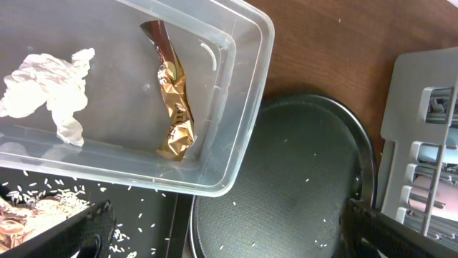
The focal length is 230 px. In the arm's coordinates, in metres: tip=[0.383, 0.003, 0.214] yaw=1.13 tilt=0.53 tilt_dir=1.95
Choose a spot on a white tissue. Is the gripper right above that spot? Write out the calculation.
White tissue: pixel (46, 81)
Spot straight below the gripper: (167, 145)
Offset right in the picture ≈ -0.110 m
Offset up in the picture ≈ 0.067 m
Picture right, in the arm's axes = (cos(yaw), sin(yaw)) = (cos(1.13), sin(1.13)) = (0.427, 0.904)
Picture up, in the arm's axes = (-sin(yaw), cos(yaw)) = (-0.904, 0.427)
Move = offset right × picture right + offset up × picture up = -0.110 × (0.427, 0.904) + 0.067 × (-0.904, 0.427) = (-0.108, -0.071) m
Target = tip + move = (0.383, 0.003) + (-0.108, -0.071) = (0.275, -0.068) m
Distance to move = √((-0.108)² + (-0.071)²) = 0.129 m
Lined up (within 0.02 m)? 0.129 ≥ 0.02, so no
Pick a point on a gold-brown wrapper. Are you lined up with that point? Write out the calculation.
Gold-brown wrapper: pixel (179, 140)
Spot straight below the gripper: (167, 145)
Offset right in the picture ≈ 0.013 m
Offset up in the picture ≈ 0.005 m
Picture right, in the arm's axes = (cos(yaw), sin(yaw)) = (cos(1.13), sin(1.13)) = (0.427, 0.904)
Picture up, in the arm's axes = (-sin(yaw), cos(yaw)) = (-0.904, 0.427)
Move = offset right × picture right + offset up × picture up = 0.013 × (0.427, 0.904) + 0.005 × (-0.904, 0.427) = (0.001, 0.014) m
Target = tip + move = (0.383, 0.003) + (0.001, 0.014) = (0.384, 0.017) m
Distance to move = √(0.001² + 0.014²) = 0.014 m
Lined up (within 0.02 m)? 0.014 < 0.02, so yes
